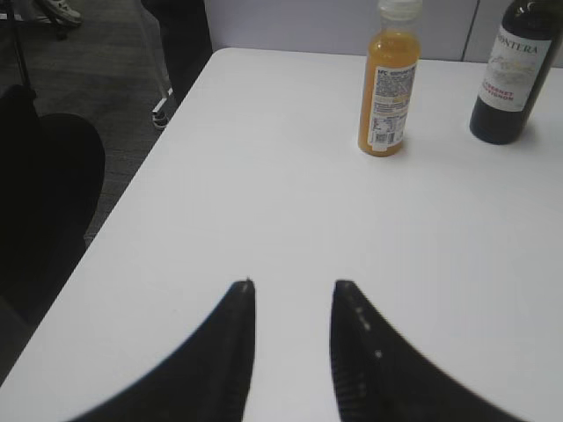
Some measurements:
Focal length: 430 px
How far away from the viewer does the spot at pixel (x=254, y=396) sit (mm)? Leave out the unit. 332
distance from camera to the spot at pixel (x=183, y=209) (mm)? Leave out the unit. 465
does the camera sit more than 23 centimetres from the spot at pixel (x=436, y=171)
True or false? True.
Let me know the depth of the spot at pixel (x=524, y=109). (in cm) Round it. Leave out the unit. 48
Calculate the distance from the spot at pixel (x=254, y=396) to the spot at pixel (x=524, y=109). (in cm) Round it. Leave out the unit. 41
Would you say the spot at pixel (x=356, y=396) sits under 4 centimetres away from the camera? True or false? False.
